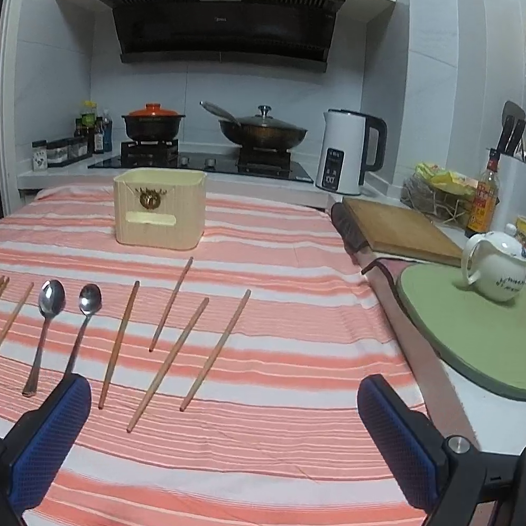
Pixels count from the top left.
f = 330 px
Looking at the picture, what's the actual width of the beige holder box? 16.9 cm
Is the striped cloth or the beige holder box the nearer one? The striped cloth
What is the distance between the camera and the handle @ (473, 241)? 34.5 cm
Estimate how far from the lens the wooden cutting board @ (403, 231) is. 55.8 cm
